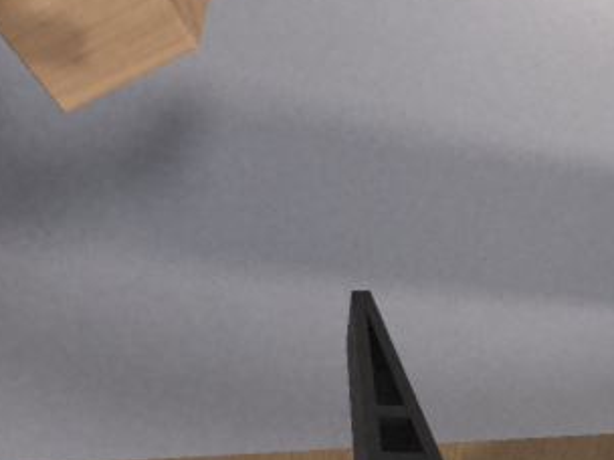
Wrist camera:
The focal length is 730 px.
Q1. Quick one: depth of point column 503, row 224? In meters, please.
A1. ~0.329 m

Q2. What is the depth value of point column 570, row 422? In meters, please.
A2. ~0.423 m

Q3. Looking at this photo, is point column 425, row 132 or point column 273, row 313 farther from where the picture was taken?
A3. point column 273, row 313

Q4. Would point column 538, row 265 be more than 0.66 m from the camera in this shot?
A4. nope

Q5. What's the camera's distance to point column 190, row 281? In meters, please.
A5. ~0.345 m

